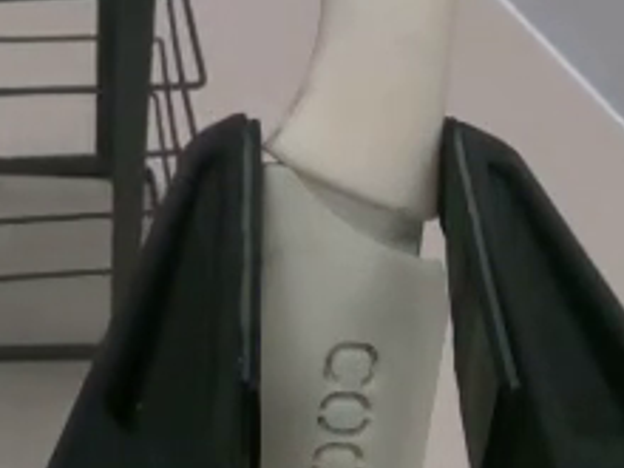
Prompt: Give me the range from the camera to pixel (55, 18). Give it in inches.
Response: 23.5 in

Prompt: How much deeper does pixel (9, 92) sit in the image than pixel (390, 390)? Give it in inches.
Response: 16.3 in

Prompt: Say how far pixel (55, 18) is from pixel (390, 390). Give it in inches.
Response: 20.8 in

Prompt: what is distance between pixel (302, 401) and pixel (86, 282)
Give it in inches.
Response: 14.3 in

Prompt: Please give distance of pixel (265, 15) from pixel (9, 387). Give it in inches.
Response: 13.7 in

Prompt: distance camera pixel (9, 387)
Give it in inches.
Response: 16.9 in

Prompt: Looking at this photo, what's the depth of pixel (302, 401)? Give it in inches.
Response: 4.9 in

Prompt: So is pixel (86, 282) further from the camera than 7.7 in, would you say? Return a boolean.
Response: true

